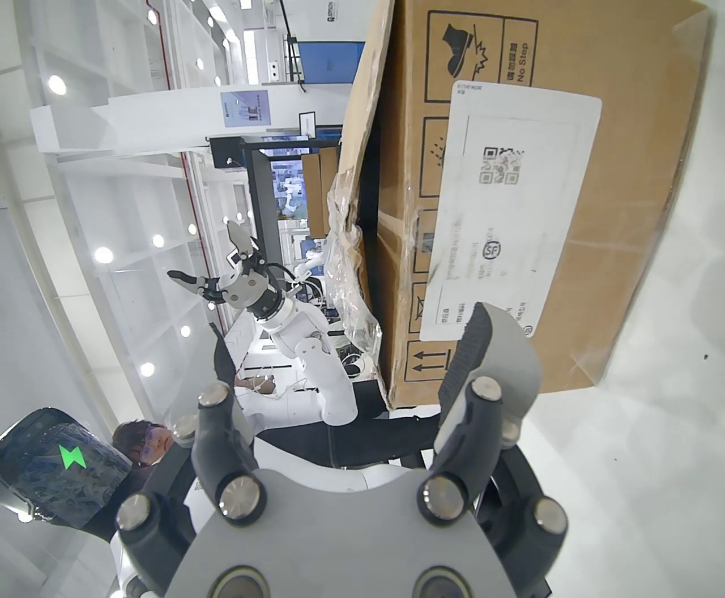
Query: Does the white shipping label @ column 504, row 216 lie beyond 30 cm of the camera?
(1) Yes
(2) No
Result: (2) No
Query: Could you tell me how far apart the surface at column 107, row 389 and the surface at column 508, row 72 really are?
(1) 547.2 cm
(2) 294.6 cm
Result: (1) 547.2 cm
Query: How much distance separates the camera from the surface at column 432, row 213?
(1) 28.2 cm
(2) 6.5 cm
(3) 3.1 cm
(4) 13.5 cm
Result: (4) 13.5 cm
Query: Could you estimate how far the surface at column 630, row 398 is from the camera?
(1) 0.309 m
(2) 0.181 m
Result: (2) 0.181 m
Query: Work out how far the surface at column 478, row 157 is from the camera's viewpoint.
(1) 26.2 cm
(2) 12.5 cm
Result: (2) 12.5 cm
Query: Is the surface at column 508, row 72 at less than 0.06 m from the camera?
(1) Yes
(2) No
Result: (2) No
